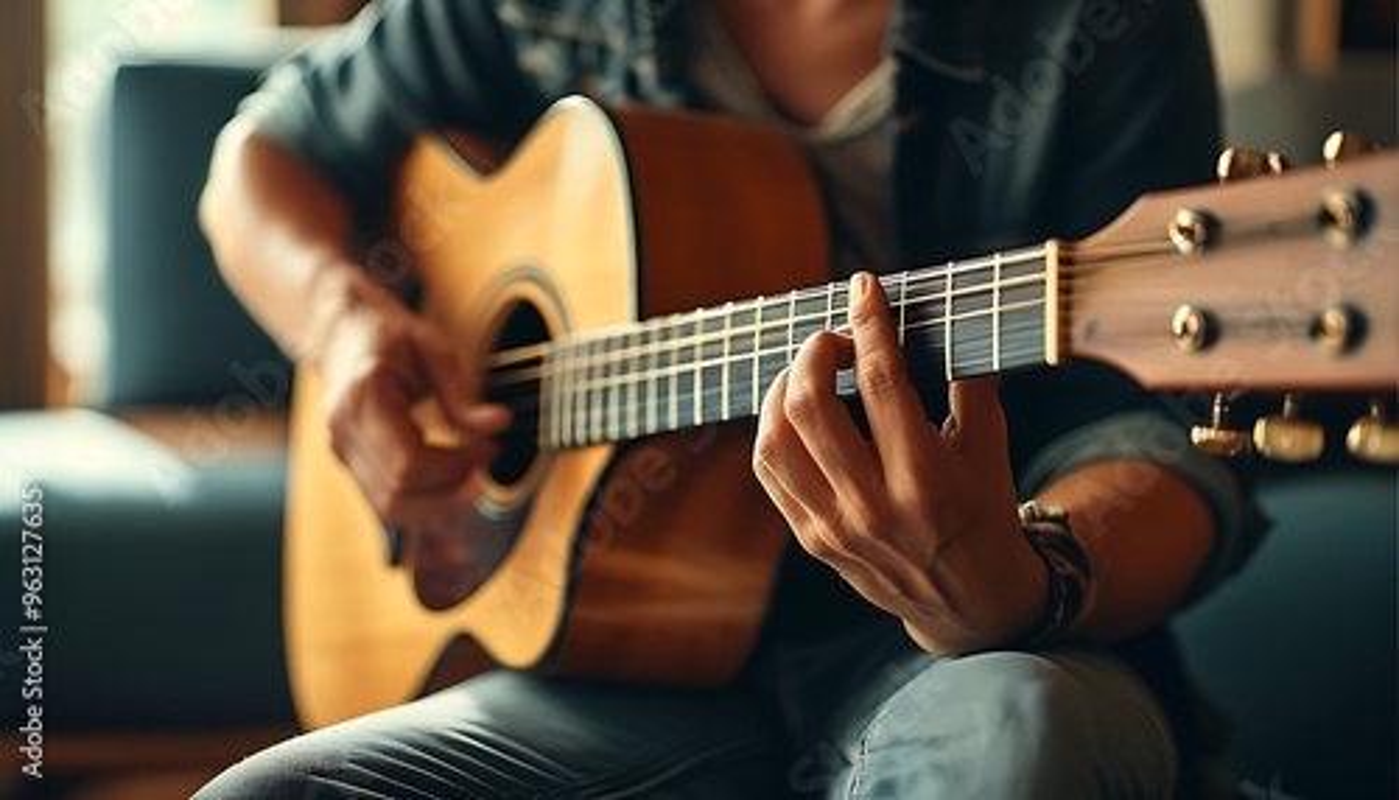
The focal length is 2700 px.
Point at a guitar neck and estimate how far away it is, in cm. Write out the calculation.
Pixel: (768, 342)
Endpoints: (499, 393), (1053, 297)
Size in the image = sqrt((1053 - 499)**2 + (393 - 297)**2) = 562 px
True size ~ 33.8 cm
Depth = focal length * true size / size in the image = 2700 * 33.8 / 562 = 162.4 cm
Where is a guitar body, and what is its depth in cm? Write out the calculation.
Pixel: (566, 510)
Endpoints: (404, 700), (689, 118)
Size in the image = sqrt((689 - 404)**2 + (700 - 118)**2) = 648 px
True size ~ 43.0 cm
Depth = focal length * true size / size in the image = 2700 * 43.0 / 648 = 179.2 cm
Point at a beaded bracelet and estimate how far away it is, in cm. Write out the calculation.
Pixel: (1059, 572)
Endpoints: (1053, 507), (1059, 633)
Size in the image = sqrt((1059 - 1053)**2 + (633 - 507)**2) = 126 px
True size ~ 7.3 cm
Depth = focal length * true size / size in the image = 2700 * 7.3 / 126 = 156.4 cm
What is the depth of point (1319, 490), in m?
2.102
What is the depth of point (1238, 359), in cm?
134.4
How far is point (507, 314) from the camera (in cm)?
195.1
